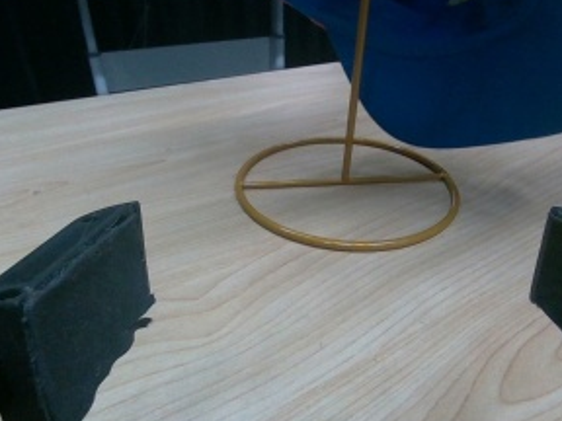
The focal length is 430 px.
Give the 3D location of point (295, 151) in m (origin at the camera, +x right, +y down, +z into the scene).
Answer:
(0.013, -0.051, 0.363)

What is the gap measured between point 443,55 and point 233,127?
212 mm

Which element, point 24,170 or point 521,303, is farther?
point 24,170

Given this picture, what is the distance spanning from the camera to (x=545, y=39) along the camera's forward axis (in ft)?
0.714

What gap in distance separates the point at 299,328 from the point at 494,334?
91 mm

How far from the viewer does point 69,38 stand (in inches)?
60.78

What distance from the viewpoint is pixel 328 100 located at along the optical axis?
0.478m

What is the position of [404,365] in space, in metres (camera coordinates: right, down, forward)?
(0.053, 0.066, 0.178)

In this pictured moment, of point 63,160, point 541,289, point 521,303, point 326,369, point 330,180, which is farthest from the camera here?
point 63,160

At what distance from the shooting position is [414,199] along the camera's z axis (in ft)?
0.961

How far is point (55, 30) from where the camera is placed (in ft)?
4.941

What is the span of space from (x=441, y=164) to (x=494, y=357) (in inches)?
7.63

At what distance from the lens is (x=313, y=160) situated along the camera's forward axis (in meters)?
0.346

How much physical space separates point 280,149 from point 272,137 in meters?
0.032

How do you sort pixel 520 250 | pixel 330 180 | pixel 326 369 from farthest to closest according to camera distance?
pixel 330 180, pixel 520 250, pixel 326 369

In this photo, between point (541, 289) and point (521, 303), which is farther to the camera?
point (521, 303)

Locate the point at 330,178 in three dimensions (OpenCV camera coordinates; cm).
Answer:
(3.7, -2.4, 31.4)

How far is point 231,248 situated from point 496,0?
7.85 inches

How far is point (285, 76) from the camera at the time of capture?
0.559 metres

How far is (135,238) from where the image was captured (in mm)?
86

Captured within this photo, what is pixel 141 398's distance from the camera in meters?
0.168

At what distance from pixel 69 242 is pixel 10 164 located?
32.3 centimetres

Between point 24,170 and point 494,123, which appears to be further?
point 24,170
